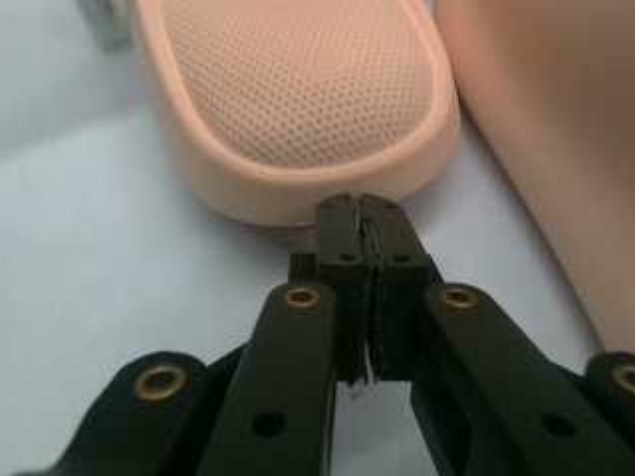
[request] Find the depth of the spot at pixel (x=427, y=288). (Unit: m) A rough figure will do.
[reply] Maybe 0.08 m.
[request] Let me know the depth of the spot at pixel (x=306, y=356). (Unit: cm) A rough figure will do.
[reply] 6 cm from the camera.
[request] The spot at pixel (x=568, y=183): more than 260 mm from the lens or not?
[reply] No.
